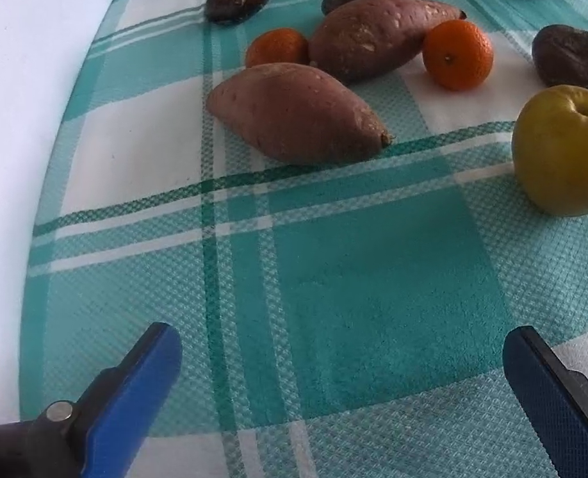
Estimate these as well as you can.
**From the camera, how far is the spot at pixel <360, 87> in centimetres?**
18.0

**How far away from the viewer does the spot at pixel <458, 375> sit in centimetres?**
11.1

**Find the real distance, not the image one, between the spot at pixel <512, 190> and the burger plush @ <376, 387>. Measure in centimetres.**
Not in frame

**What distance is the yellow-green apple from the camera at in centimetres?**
10.2

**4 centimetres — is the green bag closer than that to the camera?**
Not in view

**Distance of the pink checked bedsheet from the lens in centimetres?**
No pink checked bedsheet in view

